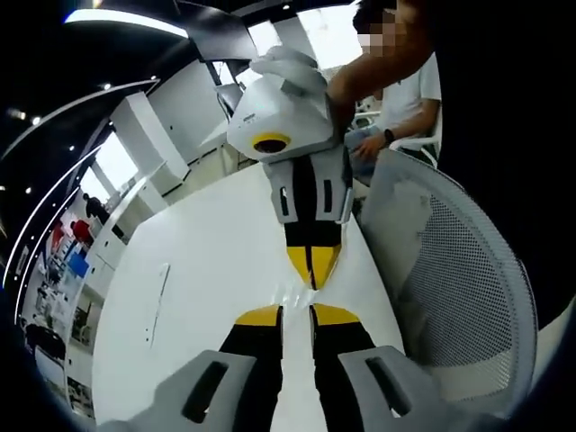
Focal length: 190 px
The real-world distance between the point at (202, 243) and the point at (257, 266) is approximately 24.4 centimetres.
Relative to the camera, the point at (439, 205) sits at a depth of 20.3 centimetres.
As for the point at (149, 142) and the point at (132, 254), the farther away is the point at (149, 142).
